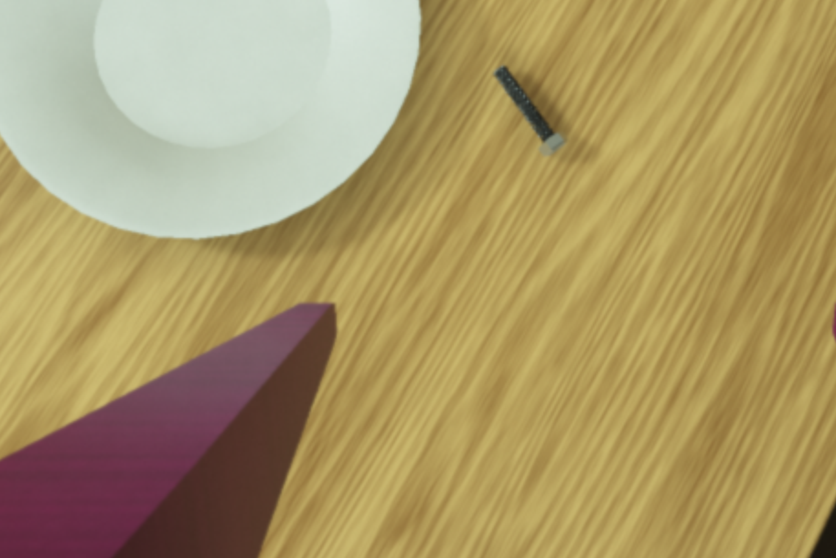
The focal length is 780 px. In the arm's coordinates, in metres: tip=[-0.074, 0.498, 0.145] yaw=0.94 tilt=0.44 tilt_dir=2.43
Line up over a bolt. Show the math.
Bolt: pixel (531, 112)
Where the gripper would land: (528, 314)
Gap right in the image ≈ 0.000 m
Gap up in the image ≈ 0.069 m
Image right, in the arm's axes = (cos(yaw), sin(yaw)) = (cos(0.94), sin(0.94)) = (0.590, 0.808)
Image up, in the arm's axes = (-sin(yaw), cos(yaw)) = (-0.808, 0.590)
Move = gap right × image right + gap up × image up = 0.000 × (0.590, 0.808) + 0.069 × (-0.808, 0.590) = (-0.056, 0.041) m
Target = tip + move = (-0.074, 0.498) + (-0.056, 0.041) = (-0.130, 0.539) m
Distance to move = √((-0.056)² + 0.041²) = 0.069 m
Lined up before the move (within 0.02 m)? 0.069 ≥ 0.02, so no
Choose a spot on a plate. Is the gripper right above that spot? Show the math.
Plate: pixel (198, 32)
Where the gripper would land: (528, 314)
Gap right in the image ≈ -0.116 m
Gap up in the image ≈ 0.097 m
Image right, in the arm's axes = (cos(yaw), sin(yaw)) = (cos(0.94), sin(0.94)) = (0.590, 0.808)
Image up, in the arm's axes = (-sin(yaw), cos(yaw)) = (-0.808, 0.590)
Move = gap right × image right + gap up × image up = -0.116 × (0.590, 0.808) + 0.097 × (-0.808, 0.590) = (-0.147, -0.036) m
Target = tip + move = (-0.074, 0.498) + (-0.147, -0.036) = (-0.221, 0.462) m
Distance to move = √((-0.147)² + (-0.036)²) = 0.151 m
Lined up (within 0.02 m)? 0.151 ≥ 0.02, so no
